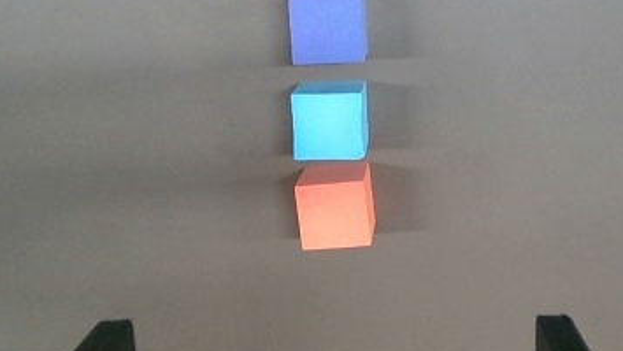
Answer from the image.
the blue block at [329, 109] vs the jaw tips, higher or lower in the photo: Higher
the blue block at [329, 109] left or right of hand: Left
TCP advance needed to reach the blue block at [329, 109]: 424 mm
